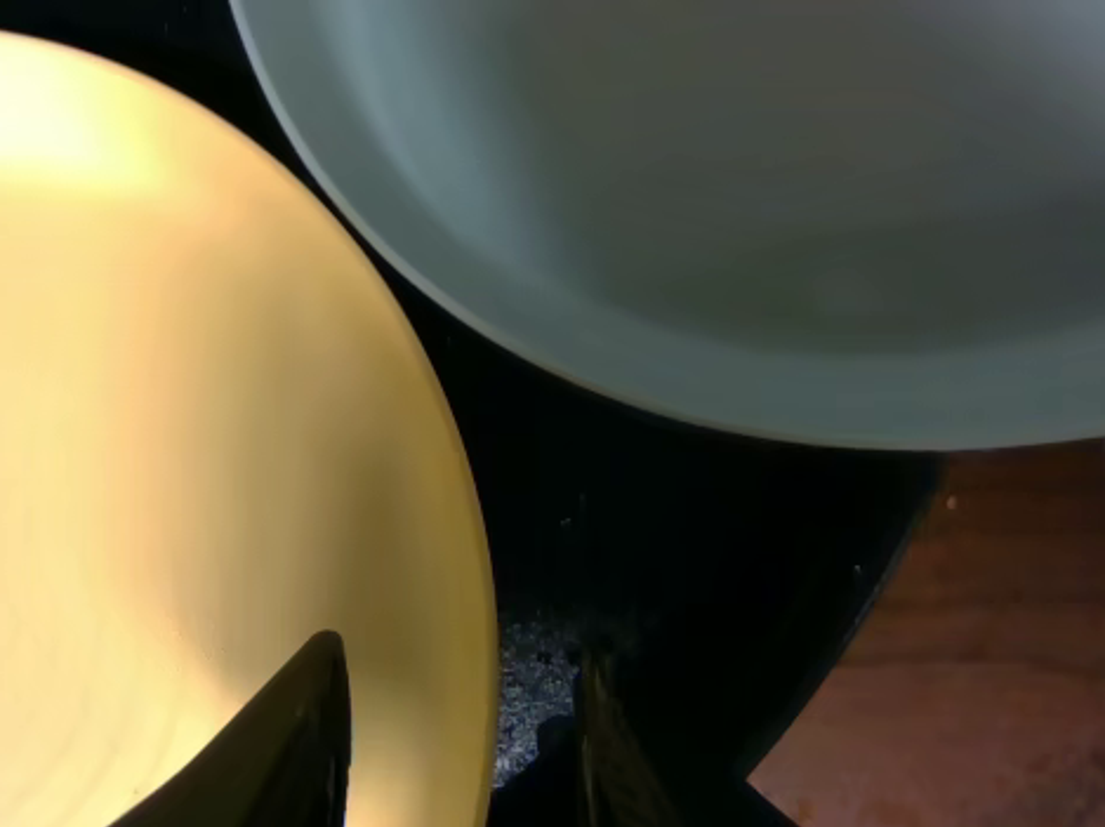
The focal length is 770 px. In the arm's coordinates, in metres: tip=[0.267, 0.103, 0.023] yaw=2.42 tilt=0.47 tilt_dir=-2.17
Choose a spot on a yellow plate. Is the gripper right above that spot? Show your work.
Yellow plate: pixel (85, 458)
Spot straight below the gripper: (453, 688)
Error right in the picture ≈ -0.060 m
Error up in the picture ≈ 0.029 m
Picture right, in the arm's axes = (cos(yaw), sin(yaw)) = (cos(2.42), sin(2.42)) = (-0.751, 0.661)
Picture up, in the arm's axes = (-sin(yaw), cos(yaw)) = (-0.661, -0.751)
Move = error right × picture right + error up × picture up = -0.060 × (-0.751, 0.661) + 0.029 × (-0.661, -0.751) = (0.026, -0.061) m
Goal = tip + move = (0.267, 0.103) + (0.026, -0.061) = (0.293, 0.042) m
Length of the move = √(0.026² + (-0.061)²) = 0.066 m
Lined up (within 0.02 m)? 0.066 ≥ 0.02, so no
